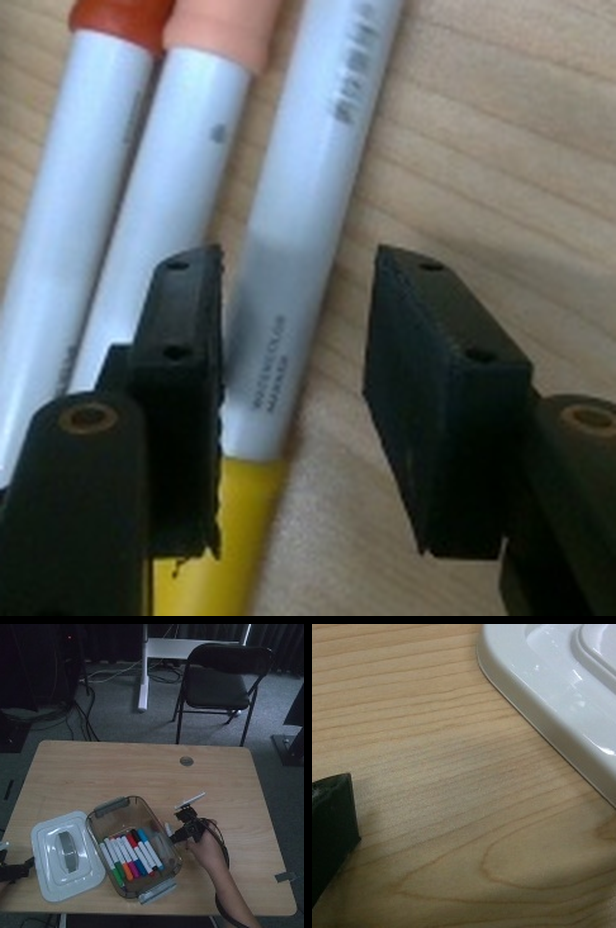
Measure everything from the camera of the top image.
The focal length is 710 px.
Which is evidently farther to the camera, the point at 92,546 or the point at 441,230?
the point at 441,230

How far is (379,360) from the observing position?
95 mm

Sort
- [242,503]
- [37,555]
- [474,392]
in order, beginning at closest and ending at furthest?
[37,555] < [474,392] < [242,503]

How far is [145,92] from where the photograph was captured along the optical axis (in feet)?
0.393

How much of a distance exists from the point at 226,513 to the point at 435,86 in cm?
7.8

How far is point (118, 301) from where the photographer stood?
0.115 m

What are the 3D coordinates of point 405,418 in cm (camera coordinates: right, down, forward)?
(1.1, 1.3, 8.4)

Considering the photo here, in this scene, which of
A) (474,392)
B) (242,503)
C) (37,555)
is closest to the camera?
(37,555)

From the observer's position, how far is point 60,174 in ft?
0.383

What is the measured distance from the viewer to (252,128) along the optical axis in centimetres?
12.4

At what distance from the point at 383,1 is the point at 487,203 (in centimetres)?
3.6

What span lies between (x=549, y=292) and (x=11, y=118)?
10.3cm

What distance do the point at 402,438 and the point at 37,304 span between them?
0.223 ft

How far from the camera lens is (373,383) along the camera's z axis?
0.341ft

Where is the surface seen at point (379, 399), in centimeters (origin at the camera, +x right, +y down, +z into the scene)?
(0.9, 1.2, 9.5)

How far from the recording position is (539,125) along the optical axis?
4.60 inches

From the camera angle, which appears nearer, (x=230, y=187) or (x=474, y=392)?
(x=474, y=392)

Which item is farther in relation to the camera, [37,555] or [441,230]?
[441,230]

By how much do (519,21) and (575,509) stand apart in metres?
0.084

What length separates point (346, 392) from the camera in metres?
0.123

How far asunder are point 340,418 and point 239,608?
0.119 feet

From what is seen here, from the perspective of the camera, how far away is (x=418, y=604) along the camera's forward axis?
0.402 feet

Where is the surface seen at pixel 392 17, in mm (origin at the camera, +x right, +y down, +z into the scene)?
(13, -45, 109)
